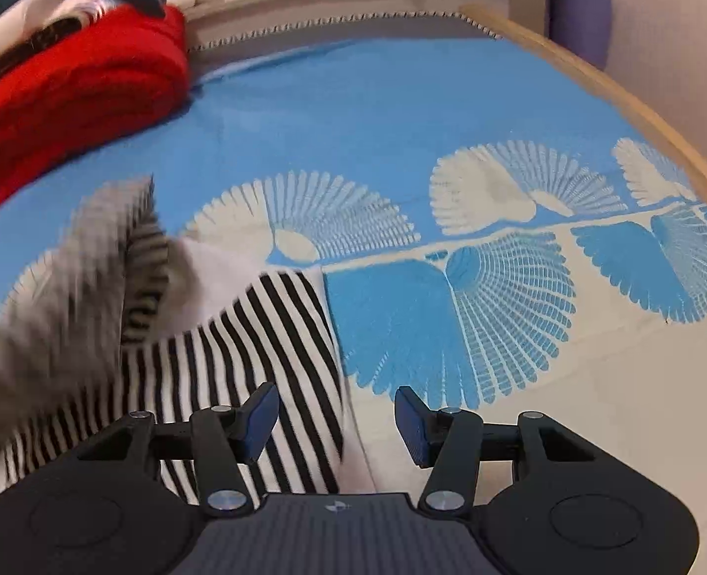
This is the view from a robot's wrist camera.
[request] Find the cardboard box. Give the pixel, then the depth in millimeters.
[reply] No cardboard box in view, so I can't say.
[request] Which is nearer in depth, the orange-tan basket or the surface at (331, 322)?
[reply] I can't see the orange-tan basket here.
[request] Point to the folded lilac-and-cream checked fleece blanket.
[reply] This photo doesn't show any folded lilac-and-cream checked fleece blanket.
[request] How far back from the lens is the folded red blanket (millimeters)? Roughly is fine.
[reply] Around 461 mm
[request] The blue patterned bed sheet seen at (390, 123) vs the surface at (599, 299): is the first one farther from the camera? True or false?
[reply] True
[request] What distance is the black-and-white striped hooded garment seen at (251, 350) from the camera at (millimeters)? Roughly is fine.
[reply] Around 290 mm
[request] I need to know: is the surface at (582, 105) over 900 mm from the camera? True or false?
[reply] False
